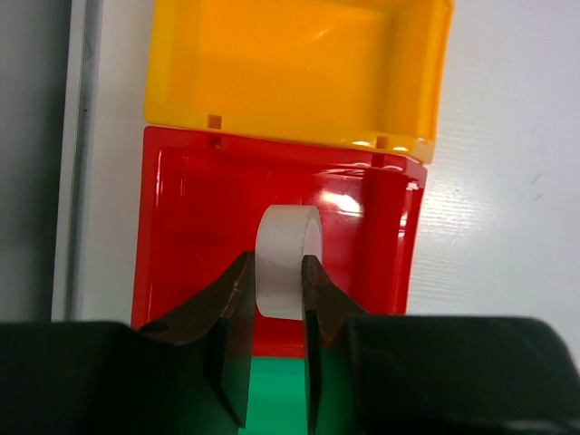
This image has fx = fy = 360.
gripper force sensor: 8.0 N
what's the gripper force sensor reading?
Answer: the gripper force sensor reads 8.0 N.
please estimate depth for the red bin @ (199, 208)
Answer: 25.1 cm
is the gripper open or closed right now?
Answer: it's closed around a white object.
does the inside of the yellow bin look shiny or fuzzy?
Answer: smooth and shiny
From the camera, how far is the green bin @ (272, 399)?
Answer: 27.4 cm
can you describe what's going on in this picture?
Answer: a dark gripper is holding a white, ring-shaped object over some colorful plastic bins. the bins are lined up in a row on a pale surface, with a yellow one at the top, a red one in the middle and a green one partly hidden by the gripper.
